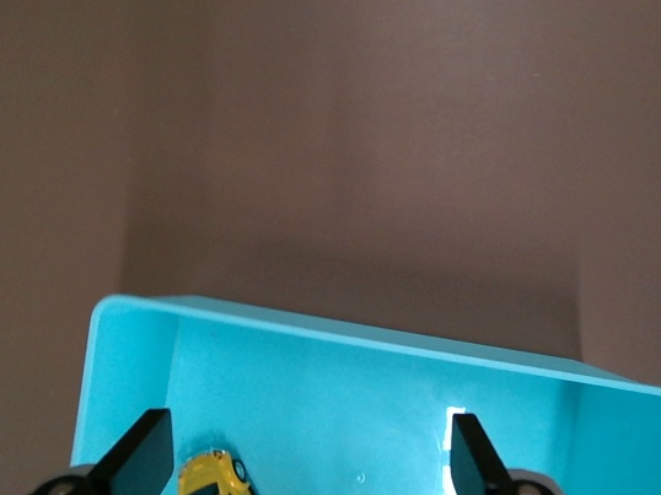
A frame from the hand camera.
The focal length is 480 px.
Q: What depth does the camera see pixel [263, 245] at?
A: Approximately 34.9cm.
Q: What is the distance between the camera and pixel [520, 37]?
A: 33.6cm from the camera.
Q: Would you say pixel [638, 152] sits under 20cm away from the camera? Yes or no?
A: no
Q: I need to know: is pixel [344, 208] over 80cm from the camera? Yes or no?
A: no
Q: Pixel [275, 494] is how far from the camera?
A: Pixel [275, 494] sits about 34.9cm away.
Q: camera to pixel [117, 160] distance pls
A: It's about 35.7cm away.
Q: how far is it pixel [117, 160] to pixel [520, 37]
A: Best guess: 30.7cm.
